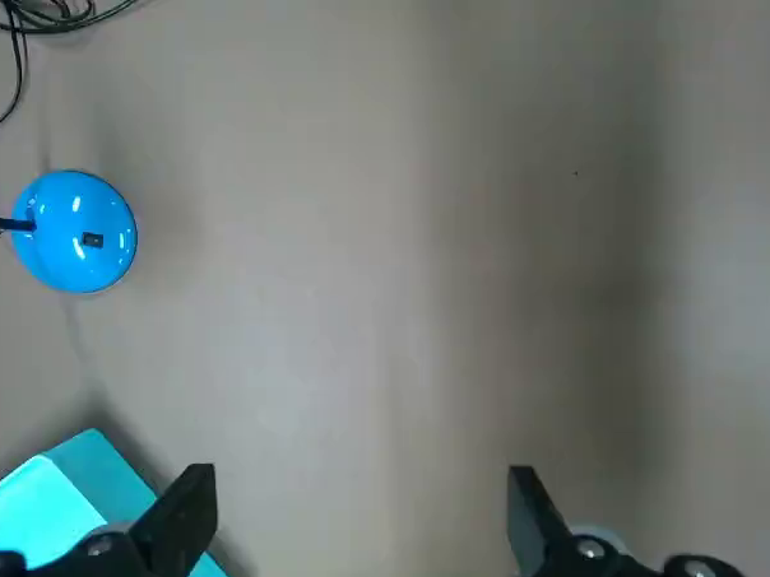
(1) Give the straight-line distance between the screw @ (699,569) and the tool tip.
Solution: 9.3 centimetres
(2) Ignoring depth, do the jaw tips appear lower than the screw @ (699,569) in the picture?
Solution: no
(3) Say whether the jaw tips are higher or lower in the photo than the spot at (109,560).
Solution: higher
